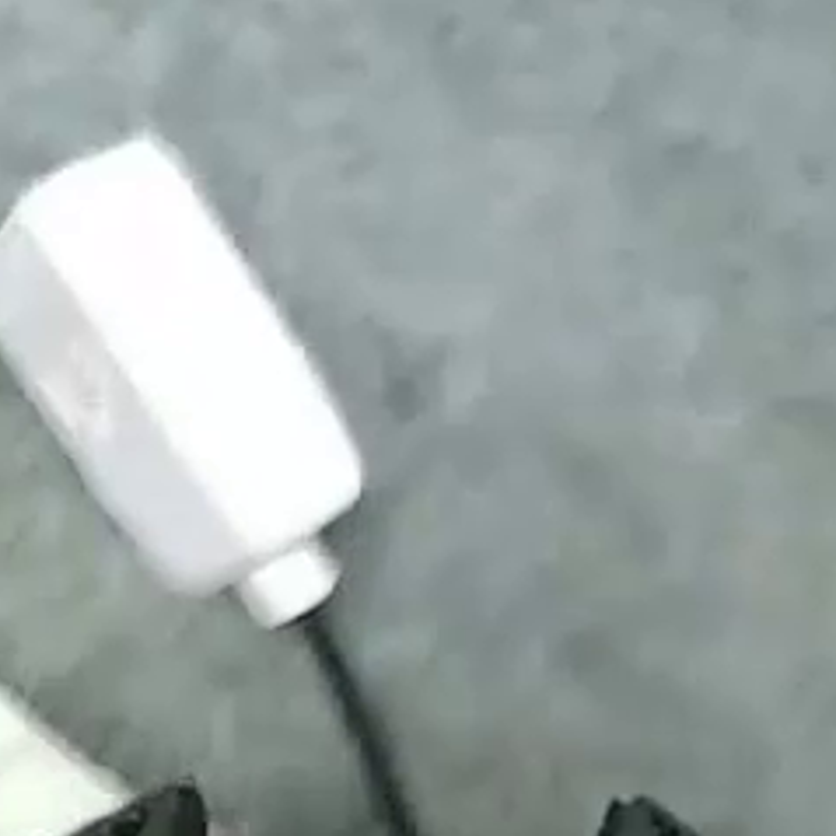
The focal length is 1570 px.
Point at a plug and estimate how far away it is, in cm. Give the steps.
Location: (120, 306)
Edge pixels: (39, 180), (320, 602)
Apparent span = √((320 − 39)² + (602 − 180)²) = 507 px
Real span ≈ 5.7 cm
Distance = focal length × real span ÷ apparent span = 1570 × 5.7 ÷ 507 = 17.7 cm
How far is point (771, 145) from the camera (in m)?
0.260
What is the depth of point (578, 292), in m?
0.236
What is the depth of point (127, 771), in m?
0.189
